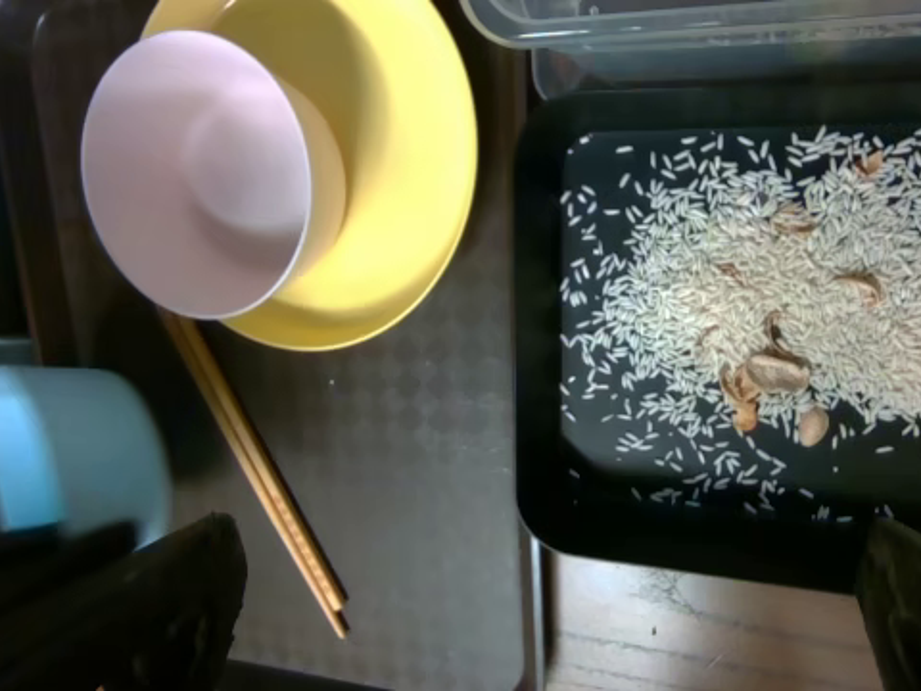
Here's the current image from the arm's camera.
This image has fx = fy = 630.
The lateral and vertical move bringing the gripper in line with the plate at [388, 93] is 7.2 centimeters left and 5.7 centimeters up.
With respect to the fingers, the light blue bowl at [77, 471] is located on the left.
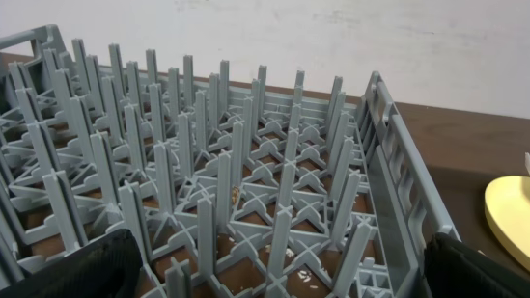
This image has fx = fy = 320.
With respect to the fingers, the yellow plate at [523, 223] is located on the right.
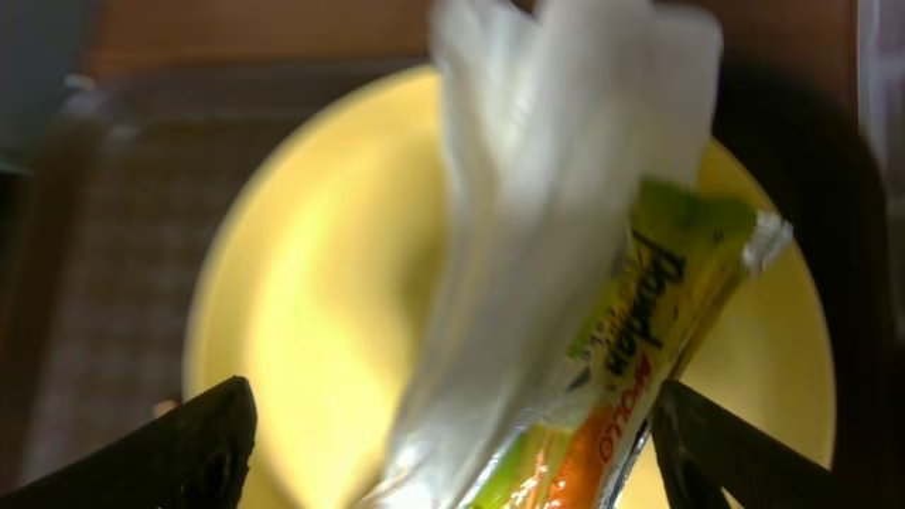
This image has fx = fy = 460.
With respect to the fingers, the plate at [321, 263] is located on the left.
